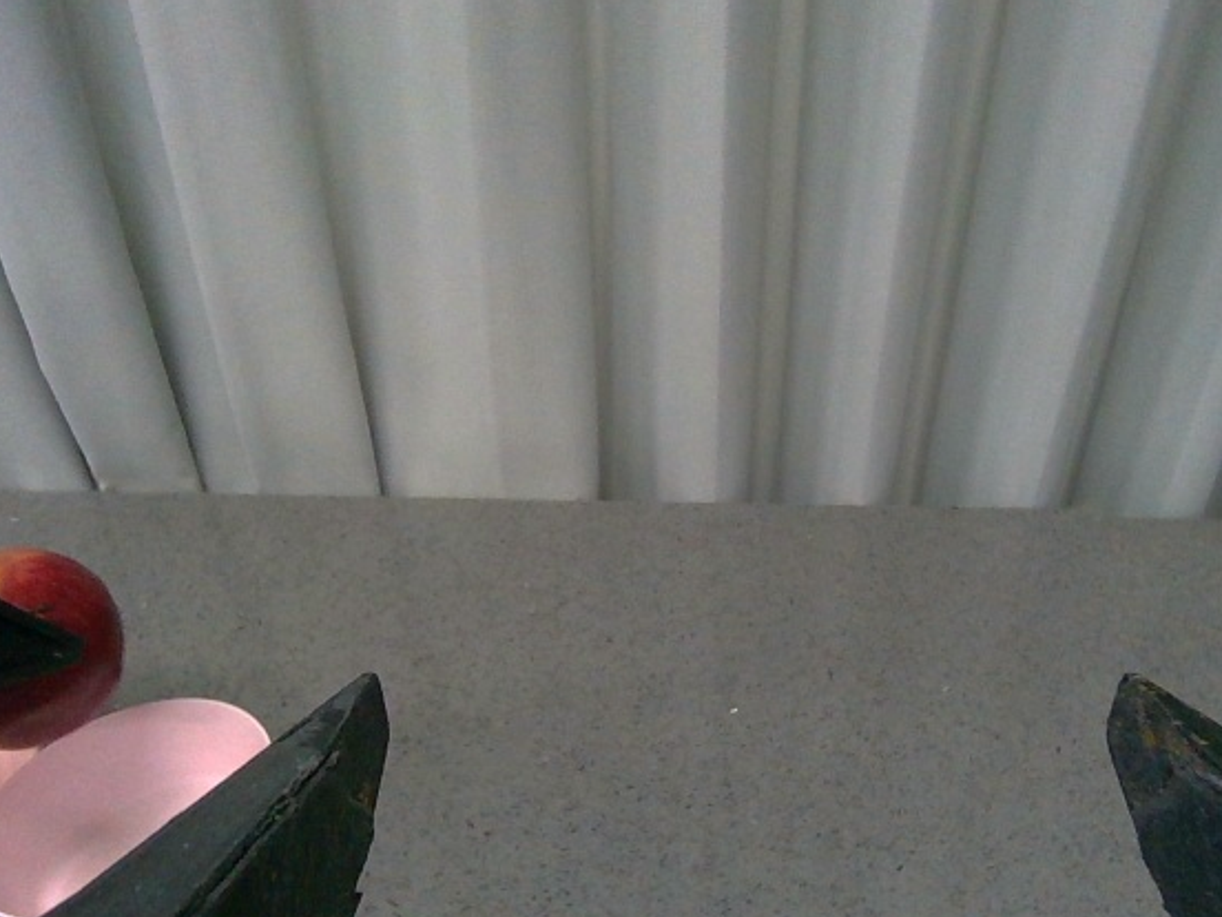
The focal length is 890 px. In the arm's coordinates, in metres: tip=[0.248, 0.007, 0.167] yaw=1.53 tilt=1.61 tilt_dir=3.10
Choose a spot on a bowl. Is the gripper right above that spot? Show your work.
Bowl: at (102, 818)
Spot straight below the gripper: below the picture
Offset right in the picture ≈ -0.279 m
Offset up in the picture ≈ 0.219 m
Picture right, in the arm's axes = (cos(yaw), sin(yaw)) = (cos(1.53), sin(1.53)) = (0.041, 0.999)
Picture up, in the arm's axes = (-sin(yaw), cos(yaw)) = (-0.999, 0.041)
Move = offset right · picture right + offset up · picture up = -0.279 · (0.041, 0.999) + 0.219 · (-0.999, 0.041) = (-0.230, -0.270) m
New position = tip + move = (0.248, 0.007) + (-0.230, -0.270) = (0.018, -0.263) m
Length of the move = √((-0.230)² + (-0.270)²) = 0.355 m
Lined up (within 0.02 m)? 0.355 ≥ 0.02, so no
